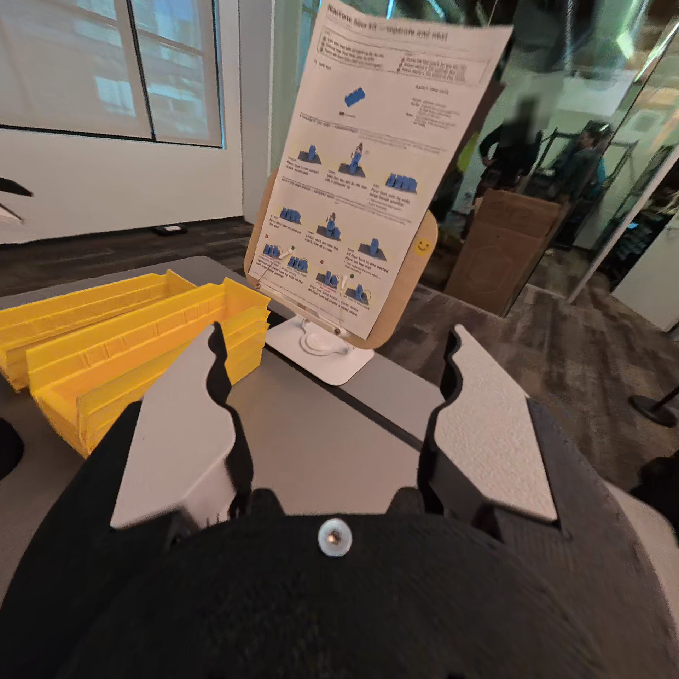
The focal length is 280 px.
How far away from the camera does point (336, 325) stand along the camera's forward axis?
47.3 cm

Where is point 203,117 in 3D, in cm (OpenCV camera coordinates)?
(-133.6, -217.4, 279.1)

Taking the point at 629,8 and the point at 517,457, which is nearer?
the point at 517,457

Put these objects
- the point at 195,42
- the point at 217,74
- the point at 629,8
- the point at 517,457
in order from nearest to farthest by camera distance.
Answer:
the point at 517,457
the point at 195,42
the point at 217,74
the point at 629,8

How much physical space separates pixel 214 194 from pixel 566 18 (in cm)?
496.1

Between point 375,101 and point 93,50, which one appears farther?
point 93,50

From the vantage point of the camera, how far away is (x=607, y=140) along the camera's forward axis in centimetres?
307.0

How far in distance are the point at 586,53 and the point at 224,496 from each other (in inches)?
268.04

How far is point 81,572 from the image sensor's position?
49mm

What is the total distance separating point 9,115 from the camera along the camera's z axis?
1.88 metres

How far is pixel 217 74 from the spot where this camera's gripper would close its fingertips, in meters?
3.79

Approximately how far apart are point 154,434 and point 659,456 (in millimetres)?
2394

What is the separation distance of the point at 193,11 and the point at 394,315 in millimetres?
3580

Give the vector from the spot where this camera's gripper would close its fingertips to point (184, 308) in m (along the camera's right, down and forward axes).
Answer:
(-0.248, -0.037, 0.307)

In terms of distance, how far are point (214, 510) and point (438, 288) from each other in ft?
10.10

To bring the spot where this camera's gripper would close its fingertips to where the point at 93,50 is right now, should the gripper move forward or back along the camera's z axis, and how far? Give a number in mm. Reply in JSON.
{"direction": "forward", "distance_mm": 1886}

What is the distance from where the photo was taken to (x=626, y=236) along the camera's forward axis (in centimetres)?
408.3

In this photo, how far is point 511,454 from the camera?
0.07 meters

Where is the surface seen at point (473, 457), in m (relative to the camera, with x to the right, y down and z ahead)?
(0.032, 0.028, 0.068)

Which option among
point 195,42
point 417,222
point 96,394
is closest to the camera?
point 96,394

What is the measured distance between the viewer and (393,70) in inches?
16.13

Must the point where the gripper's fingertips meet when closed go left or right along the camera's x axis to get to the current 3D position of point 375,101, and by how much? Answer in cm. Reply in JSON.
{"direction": "right", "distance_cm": 5.5}

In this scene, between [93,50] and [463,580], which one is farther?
[93,50]

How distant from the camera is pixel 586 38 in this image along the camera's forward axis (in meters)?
4.01

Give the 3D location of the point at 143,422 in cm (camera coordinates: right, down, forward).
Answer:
(-5.3, 2.2, 7.7)

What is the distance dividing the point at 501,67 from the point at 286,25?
166.64 inches

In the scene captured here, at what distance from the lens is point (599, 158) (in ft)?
10.25
